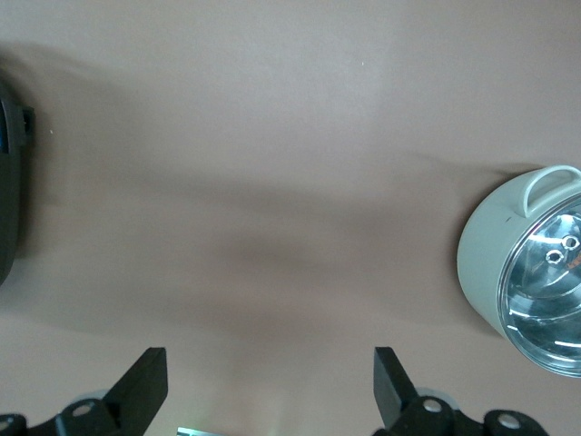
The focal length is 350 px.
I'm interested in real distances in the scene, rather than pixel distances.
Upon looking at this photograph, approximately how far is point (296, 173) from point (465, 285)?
0.288m

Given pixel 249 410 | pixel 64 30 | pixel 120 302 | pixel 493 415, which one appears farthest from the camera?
pixel 249 410

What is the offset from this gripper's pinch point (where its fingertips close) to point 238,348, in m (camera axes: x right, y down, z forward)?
(-0.081, 0.147, 0.417)

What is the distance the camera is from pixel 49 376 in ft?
1.980

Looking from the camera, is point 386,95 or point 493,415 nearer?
point 493,415

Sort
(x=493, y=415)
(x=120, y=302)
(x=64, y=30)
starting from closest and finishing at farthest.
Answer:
(x=493, y=415) < (x=64, y=30) < (x=120, y=302)

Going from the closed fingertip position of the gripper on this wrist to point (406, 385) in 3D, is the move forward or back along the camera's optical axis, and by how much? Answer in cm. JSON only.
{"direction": "back", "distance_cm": 4.8}

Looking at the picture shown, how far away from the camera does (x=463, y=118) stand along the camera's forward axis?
1.575ft

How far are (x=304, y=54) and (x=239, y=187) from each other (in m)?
0.201

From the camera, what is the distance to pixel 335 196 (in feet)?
1.680

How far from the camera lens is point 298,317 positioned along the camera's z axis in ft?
1.851

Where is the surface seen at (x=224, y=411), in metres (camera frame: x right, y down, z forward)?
(-0.121, 0.333, 0.615)

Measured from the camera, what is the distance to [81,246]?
0.540 metres

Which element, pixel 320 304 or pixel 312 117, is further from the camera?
pixel 320 304

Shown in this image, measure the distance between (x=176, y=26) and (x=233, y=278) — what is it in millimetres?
360

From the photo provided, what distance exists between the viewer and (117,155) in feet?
1.648

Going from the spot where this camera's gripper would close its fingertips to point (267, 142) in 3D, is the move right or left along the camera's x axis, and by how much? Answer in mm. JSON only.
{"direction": "left", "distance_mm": 26}

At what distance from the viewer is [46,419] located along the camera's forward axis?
2.062ft

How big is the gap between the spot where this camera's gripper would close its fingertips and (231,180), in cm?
37.4

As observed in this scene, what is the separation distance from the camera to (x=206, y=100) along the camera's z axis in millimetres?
480

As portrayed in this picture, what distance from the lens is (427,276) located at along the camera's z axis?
1.776 feet

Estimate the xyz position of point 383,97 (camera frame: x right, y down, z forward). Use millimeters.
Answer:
(122, -168, 475)

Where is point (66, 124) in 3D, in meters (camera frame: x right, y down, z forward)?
(-0.320, -0.137, 0.493)

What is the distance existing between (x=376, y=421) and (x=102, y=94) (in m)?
0.682

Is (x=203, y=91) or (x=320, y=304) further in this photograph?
(x=320, y=304)

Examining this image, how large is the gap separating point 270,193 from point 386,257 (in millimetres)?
200

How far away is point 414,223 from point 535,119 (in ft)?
0.701
